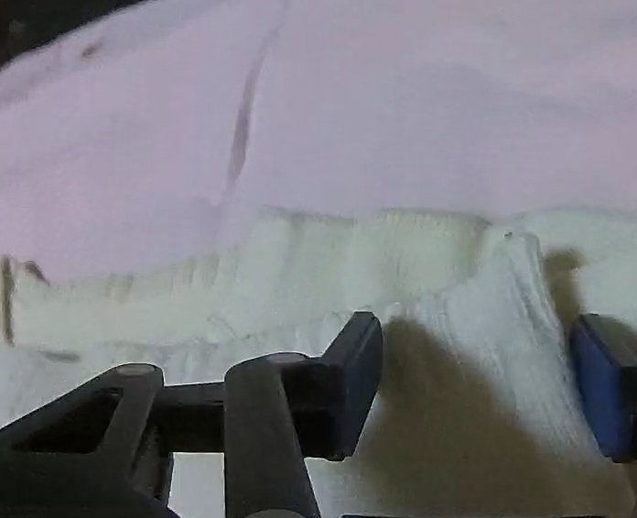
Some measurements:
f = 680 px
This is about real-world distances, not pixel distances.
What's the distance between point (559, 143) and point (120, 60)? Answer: 279 millimeters
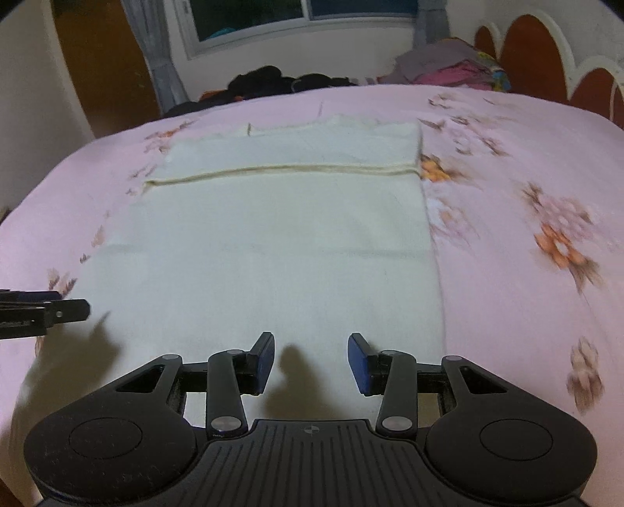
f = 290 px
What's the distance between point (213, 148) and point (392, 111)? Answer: 319 millimeters
